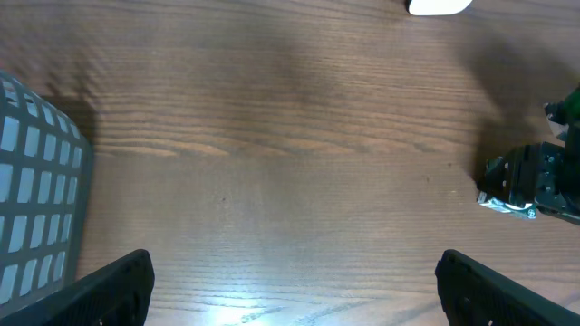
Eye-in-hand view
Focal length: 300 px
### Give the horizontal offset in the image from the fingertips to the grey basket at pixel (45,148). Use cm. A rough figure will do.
21 centimeters left

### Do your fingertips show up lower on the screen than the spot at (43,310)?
no

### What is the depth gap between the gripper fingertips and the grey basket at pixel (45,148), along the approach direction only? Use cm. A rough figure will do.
16 centimeters

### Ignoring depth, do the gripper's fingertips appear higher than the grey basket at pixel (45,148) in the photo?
no

